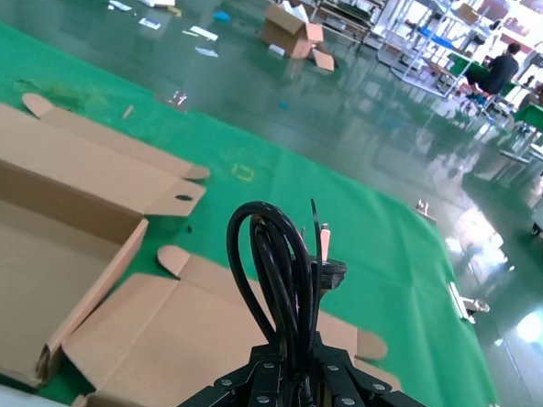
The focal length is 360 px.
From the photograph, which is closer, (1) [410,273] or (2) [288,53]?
(1) [410,273]

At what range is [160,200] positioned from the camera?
1.517 ft

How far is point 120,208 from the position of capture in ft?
1.34

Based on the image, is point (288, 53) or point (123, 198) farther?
point (288, 53)

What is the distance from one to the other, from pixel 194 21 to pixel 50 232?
4097mm

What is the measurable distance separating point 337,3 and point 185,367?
640.0cm

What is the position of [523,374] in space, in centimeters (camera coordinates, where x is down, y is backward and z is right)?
(88.7, -180.5, 130.5)

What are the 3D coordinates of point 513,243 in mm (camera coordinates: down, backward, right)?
(340, -2990, 2059)

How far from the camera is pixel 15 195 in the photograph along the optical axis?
41.2 centimetres

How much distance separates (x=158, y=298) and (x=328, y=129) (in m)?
3.06

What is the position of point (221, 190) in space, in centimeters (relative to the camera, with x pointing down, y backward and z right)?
(-2.2, -59.2, -8.2)

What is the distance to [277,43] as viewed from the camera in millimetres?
3920

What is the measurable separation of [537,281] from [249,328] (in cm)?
305.1

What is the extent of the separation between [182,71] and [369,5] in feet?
14.53

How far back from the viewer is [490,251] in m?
2.73

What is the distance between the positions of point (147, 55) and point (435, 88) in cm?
504.8

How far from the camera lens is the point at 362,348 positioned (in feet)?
1.44

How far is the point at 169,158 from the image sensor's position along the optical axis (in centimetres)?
59.9

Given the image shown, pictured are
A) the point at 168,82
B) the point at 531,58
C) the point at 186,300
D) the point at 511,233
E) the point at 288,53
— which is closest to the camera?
the point at 186,300

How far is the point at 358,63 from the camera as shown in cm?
534.3

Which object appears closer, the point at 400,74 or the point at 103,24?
the point at 103,24

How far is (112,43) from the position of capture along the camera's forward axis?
2759 mm

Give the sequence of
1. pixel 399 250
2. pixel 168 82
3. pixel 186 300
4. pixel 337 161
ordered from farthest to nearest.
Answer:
1. pixel 337 161
2. pixel 168 82
3. pixel 399 250
4. pixel 186 300
